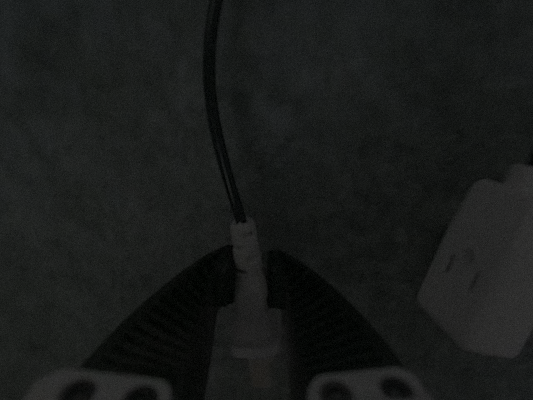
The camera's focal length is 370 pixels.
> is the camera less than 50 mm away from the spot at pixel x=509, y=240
No.
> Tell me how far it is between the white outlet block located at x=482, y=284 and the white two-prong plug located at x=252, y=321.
Approx. 70 mm.
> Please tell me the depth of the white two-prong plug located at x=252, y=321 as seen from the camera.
Approx. 121 mm.
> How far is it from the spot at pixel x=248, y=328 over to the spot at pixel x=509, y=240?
Approx. 82 mm.
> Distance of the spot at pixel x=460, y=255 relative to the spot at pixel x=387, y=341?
Approx. 46 mm.
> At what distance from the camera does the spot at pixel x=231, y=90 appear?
Approx. 115 mm.
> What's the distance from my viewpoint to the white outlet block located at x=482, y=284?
Approx. 110 mm.
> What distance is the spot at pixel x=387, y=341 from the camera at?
Approx. 143 mm.
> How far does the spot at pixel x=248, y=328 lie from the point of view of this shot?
Approx. 122 mm.
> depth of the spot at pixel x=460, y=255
Approx. 121 mm.
